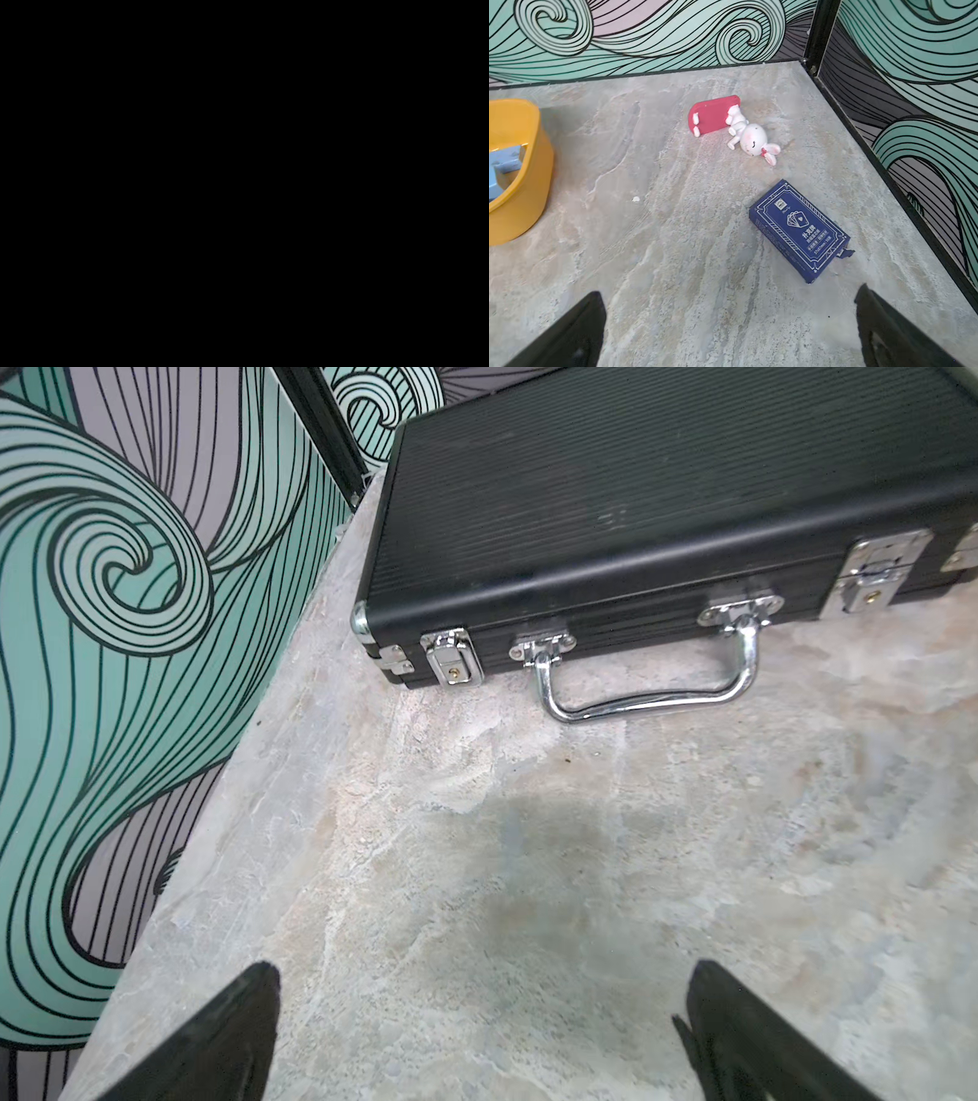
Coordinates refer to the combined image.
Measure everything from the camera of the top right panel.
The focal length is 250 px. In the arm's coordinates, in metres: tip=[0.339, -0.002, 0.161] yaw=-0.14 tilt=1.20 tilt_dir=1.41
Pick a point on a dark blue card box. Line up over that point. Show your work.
Dark blue card box: pixel (800, 229)
Going straight down, the gripper lands at: (715, 361)
Error right in the picture ≈ 0.087 m
Error up in the picture ≈ 0.106 m
Picture right, in the arm's axes = (cos(yaw), sin(yaw)) = (cos(-0.14), sin(-0.14)) = (0.990, -0.140)
Picture up, in the arm's axes = (-sin(yaw), cos(yaw)) = (0.140, 0.990)
Move = error right × picture right + error up × picture up = 0.087 × (0.990, -0.140) + 0.106 × (0.140, 0.990) = (0.101, 0.093) m
Goal = tip + move = (0.339, -0.002) + (0.101, 0.093) = (0.440, 0.091) m
Length of the move = √(0.101² + 0.093²) = 0.137 m
Lined up already (within 0.02 m)? 0.137 ≥ 0.02, so no
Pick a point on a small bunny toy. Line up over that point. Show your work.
Small bunny toy: pixel (752, 138)
Going straight down, the gripper lands at: (715, 361)
Error right in the picture ≈ 0.041 m
Error up in the picture ≈ 0.222 m
Picture right, in the arm's axes = (cos(yaw), sin(yaw)) = (cos(-0.14), sin(-0.14)) = (0.990, -0.140)
Picture up, in the arm's axes = (-sin(yaw), cos(yaw)) = (0.140, 0.990)
Move = error right × picture right + error up × picture up = 0.041 × (0.990, -0.140) + 0.222 × (0.140, 0.990) = (0.072, 0.214) m
Goal = tip + move = (0.339, -0.002) + (0.072, 0.214) = (0.411, 0.212) m
Length of the move = √(0.072² + 0.214²) = 0.226 m
Lined up already (within 0.02 m)? 0.226 ≥ 0.02, so no
